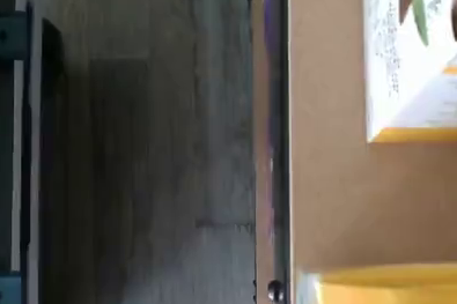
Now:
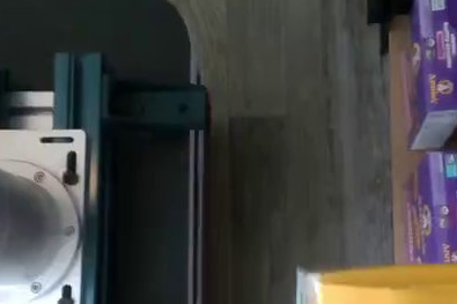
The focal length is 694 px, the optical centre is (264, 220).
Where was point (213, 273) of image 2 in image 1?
[72, 221]
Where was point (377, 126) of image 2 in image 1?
[244, 72]
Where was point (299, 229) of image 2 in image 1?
[162, 176]
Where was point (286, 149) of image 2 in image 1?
[150, 93]
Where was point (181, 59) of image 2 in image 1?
out of view
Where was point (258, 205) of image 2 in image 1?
[120, 151]
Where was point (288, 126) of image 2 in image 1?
[152, 69]
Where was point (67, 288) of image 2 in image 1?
out of view
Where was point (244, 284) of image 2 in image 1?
[105, 233]
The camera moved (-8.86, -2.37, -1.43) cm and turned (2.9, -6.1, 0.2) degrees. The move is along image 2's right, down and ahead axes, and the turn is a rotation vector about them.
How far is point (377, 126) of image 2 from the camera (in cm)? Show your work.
Same point in image 1: (244, 72)
Lens distortion: small
Without the rotation = (244, 72) rotated by (-2.9, 6.1, -0.2) degrees = (317, 108)
Shift in x = 317 - 377 = -60 px
Pixels from centre = 317 - 264 = 53 px
Depth = (focal length * move right - pixels from centre * move ahead) / shift = (694 * (-8.86) - 53 * (-1.43)) / (-60) = (-6148.84 - (-75.79)) / (-60) = -6073.05 / (-60) = 101.2 cm
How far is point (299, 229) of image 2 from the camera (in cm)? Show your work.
Same point in image 1: (162, 176)
Lens distortion: small
Without the rotation = (162, 176) rotated by (-2.9, 6.1, -0.2) degrees = (237, 212)
Shift in x = 237 - 299 = -62 px
Pixels from centre = 237 - 264 = -27 px
Depth = (focal length * move right - pixels from centre * move ahead) / shift = (694 * (-8.86) - (-27) * (-1.43)) / (-62) = (-6148.84 - 38.61) / (-62) = -6187.45 / (-62) = 99.8 cm
